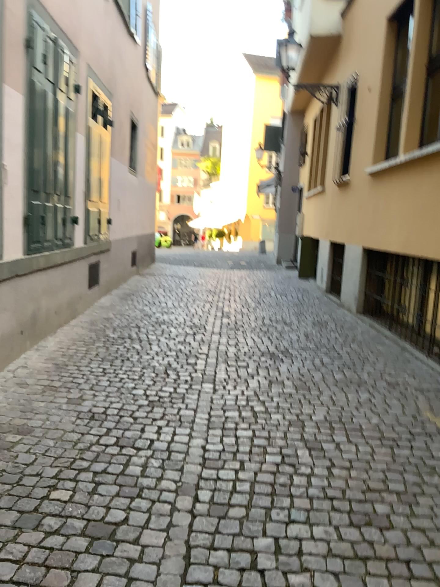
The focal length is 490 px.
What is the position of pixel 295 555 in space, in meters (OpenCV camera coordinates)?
(0.30, 1.05, 1.93)

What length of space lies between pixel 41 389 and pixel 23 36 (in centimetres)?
268

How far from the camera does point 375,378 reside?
4.38 m

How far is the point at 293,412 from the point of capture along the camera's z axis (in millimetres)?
3436

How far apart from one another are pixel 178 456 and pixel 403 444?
1.40 m

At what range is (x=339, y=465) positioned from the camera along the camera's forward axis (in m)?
2.69

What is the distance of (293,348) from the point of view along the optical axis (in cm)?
491

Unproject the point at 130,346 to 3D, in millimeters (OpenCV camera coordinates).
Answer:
(-847, 566, 4703)

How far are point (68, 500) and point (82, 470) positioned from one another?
0.86ft

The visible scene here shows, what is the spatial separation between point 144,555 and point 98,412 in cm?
142

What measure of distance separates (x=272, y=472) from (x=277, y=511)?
1.18ft

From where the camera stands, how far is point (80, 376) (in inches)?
152

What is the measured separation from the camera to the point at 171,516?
7.18ft

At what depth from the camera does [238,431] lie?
3113 millimetres

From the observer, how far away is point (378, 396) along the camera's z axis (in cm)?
391

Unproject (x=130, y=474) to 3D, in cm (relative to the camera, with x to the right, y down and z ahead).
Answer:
(-45, 95, 250)

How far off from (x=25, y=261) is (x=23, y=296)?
286 mm

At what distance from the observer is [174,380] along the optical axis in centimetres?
396
